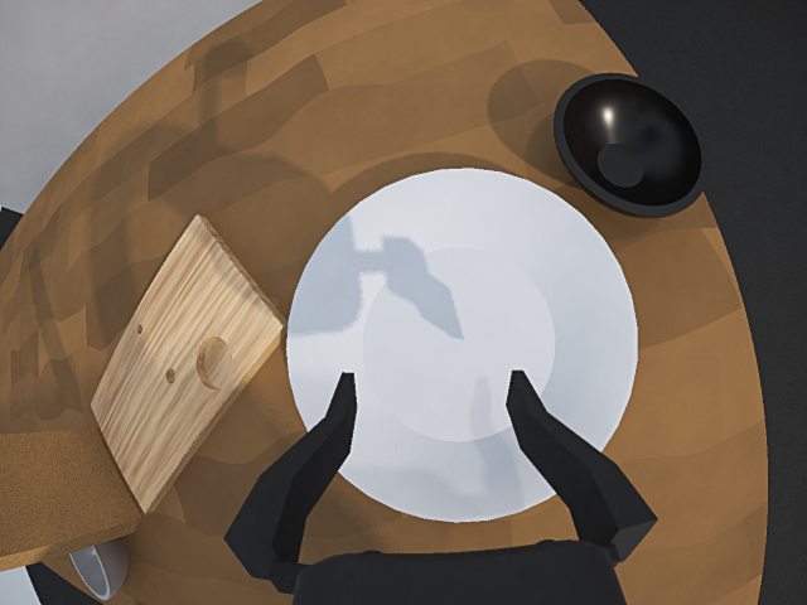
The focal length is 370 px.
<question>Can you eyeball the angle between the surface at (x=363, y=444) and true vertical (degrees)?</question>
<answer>about 67°</answer>
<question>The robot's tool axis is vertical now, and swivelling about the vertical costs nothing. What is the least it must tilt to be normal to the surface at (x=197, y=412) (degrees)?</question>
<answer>about 0°</answer>
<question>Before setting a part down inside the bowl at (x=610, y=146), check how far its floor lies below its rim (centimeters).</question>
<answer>about 3.0 cm</answer>
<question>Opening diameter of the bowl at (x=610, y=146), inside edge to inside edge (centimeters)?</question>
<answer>about 7.5 cm</answer>
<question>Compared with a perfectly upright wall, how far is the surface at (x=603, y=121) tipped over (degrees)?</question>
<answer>about 49°</answer>
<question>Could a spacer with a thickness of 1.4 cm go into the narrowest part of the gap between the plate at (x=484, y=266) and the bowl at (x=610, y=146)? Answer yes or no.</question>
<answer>no</answer>
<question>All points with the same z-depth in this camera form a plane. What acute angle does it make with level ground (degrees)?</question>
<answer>about 17°</answer>
